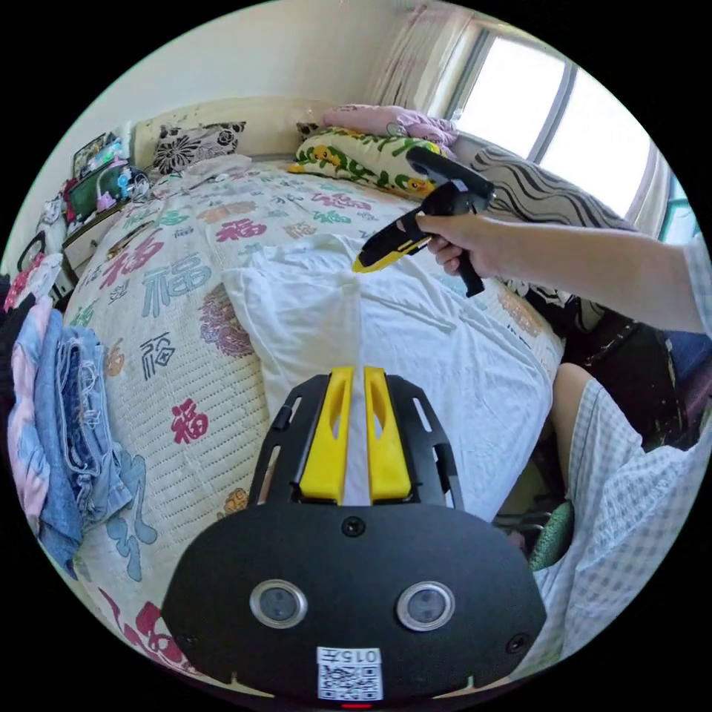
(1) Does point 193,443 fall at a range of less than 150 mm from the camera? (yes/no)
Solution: no
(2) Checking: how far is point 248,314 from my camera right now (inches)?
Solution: 14
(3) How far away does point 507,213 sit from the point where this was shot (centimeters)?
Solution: 97
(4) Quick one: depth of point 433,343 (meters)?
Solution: 0.44
